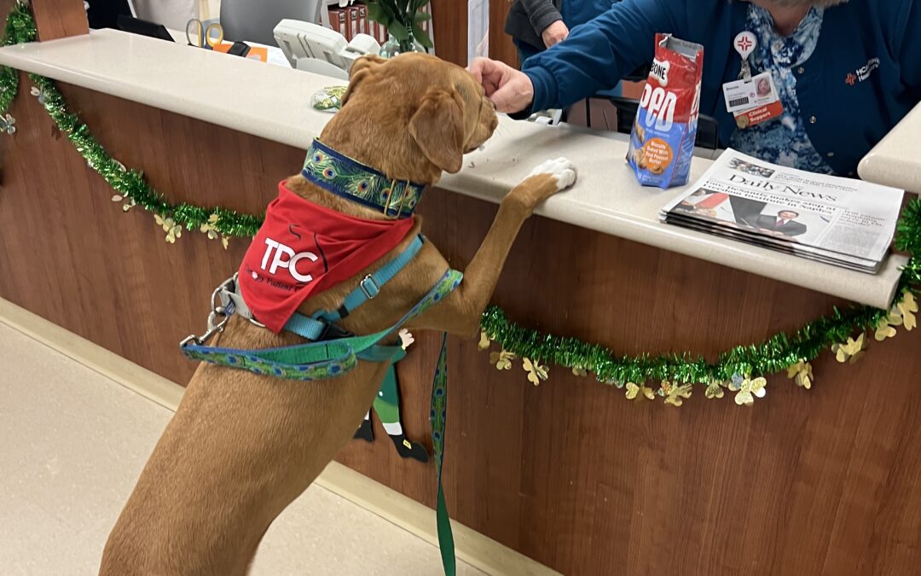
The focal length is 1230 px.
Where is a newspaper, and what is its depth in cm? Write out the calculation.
Location: (790, 210)
Edges: (669, 203), (894, 229)
Size in the image = sqrt((894 - 669)^2 + (229 - 203)^2) = 226 px
Actual size: about 27.2 cm
Distance = focal length * actual size / size in the image = 1230 * 27.2 / 226 = 148.0 cm
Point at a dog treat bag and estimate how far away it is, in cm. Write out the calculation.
Location: (668, 115)
Edges: (655, 185), (680, 39)
Size in the image = sqrt((680 - 655)^2 + (185 - 39)^2) = 148 px
Actual size: about 18.4 cm
Distance = focal length * actual size / size in the image = 1230 * 18.4 / 148 = 152.9 cm
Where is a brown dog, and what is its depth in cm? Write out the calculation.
Location: (317, 419)
Edges: (162, 571), (479, 88)
Size in the image = sqrt((479 - 162)^2 + (571 - 88)^2) = 578 px
Actual size: about 73.6 cm
Distance = focal length * actual size / size in the image = 1230 * 73.6 / 578 = 156.6 cm
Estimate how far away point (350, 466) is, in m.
2.13
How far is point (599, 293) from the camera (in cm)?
164.3
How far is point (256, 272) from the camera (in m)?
1.56
